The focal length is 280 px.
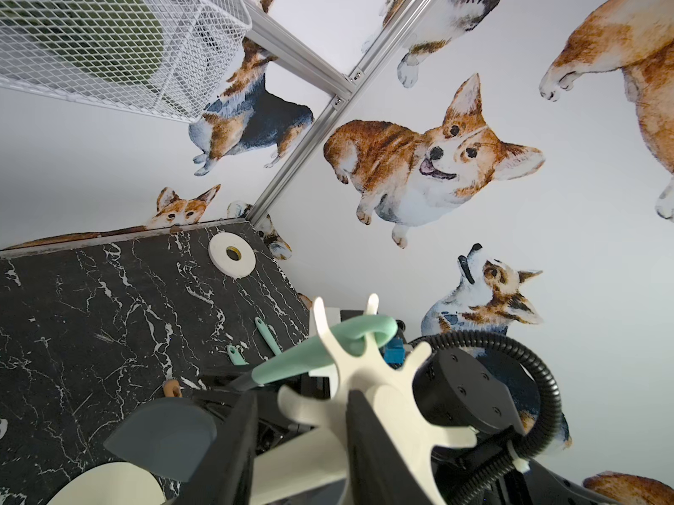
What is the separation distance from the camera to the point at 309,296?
2.654ft

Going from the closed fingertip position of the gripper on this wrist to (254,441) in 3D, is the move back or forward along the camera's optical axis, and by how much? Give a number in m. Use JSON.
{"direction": "back", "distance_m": 0.023}

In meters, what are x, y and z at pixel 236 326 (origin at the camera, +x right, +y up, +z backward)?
(-0.207, -0.141, -0.558)

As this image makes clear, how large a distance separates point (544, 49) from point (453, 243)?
1.126 ft

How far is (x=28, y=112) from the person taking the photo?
262 millimetres

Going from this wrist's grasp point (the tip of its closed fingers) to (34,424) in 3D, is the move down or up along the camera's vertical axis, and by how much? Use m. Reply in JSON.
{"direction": "down", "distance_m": 0.136}

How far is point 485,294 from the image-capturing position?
623mm

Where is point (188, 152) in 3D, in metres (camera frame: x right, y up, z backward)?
(-0.266, 0.167, -0.470)

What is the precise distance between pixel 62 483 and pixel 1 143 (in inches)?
14.10

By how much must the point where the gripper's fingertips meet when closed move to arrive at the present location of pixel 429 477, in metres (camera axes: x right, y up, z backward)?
(0.046, -0.031, -0.018)

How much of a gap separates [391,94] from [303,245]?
16.01 inches

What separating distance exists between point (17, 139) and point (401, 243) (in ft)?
2.148

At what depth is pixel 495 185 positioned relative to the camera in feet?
1.921

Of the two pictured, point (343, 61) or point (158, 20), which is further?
point (343, 61)

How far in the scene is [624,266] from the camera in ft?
1.727

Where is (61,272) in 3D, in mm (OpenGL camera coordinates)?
(-415, -29, -378)

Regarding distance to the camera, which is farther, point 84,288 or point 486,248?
point 486,248

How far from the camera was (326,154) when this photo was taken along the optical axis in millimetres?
718

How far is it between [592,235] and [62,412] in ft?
2.699

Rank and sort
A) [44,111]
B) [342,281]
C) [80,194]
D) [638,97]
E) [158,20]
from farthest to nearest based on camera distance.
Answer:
[342,281], [638,97], [80,194], [44,111], [158,20]

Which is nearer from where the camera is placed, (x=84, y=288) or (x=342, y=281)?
(x=84, y=288)

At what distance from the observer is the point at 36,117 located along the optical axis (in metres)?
0.269

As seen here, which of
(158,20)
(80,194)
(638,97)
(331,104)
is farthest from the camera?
(331,104)

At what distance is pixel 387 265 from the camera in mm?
700

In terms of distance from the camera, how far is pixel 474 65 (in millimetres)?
565

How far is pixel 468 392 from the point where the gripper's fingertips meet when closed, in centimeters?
15.1

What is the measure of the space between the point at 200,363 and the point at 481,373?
0.425m
